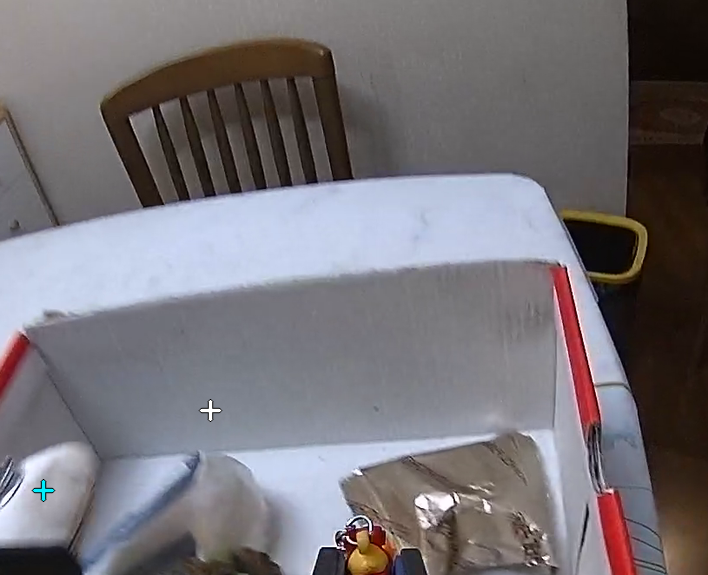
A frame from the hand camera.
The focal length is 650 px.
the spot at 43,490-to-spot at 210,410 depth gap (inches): 6.9
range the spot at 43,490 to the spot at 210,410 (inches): 6.9
